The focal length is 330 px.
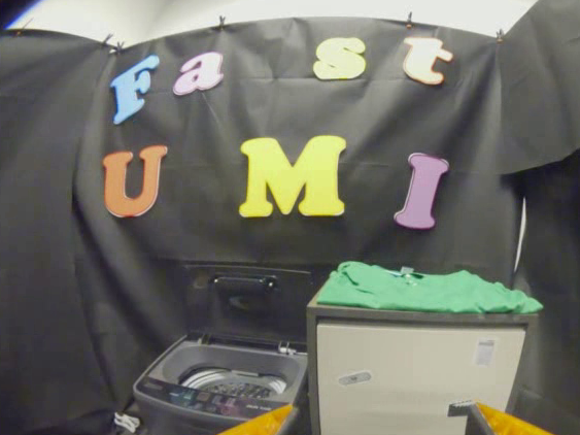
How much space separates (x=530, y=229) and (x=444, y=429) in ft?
2.678

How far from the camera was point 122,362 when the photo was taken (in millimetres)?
1216

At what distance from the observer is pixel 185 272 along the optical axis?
120.9 centimetres

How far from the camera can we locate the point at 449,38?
106.6 cm

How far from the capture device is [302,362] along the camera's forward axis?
2.346 ft

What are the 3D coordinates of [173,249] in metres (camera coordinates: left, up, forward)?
(0.453, -0.118, 1.216)

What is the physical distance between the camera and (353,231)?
1106mm

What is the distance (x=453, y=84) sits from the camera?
3.467ft

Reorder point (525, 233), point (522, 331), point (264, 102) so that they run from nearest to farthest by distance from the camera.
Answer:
point (522, 331)
point (525, 233)
point (264, 102)

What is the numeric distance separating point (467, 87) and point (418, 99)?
0.206 metres

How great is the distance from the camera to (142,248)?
1239mm

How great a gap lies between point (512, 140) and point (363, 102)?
543 millimetres

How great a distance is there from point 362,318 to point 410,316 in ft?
0.238

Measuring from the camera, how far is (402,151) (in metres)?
1.084

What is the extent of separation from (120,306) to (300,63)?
1.306 meters

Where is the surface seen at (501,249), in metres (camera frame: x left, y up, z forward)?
(-0.702, -0.104, 0.950)

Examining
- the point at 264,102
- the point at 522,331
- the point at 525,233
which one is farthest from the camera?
the point at 264,102

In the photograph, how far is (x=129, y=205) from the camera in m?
1.247

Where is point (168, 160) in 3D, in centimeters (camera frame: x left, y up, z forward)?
(48.9, 27.1, 122.7)

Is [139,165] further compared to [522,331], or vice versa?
[139,165]

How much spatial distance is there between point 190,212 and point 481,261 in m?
1.060
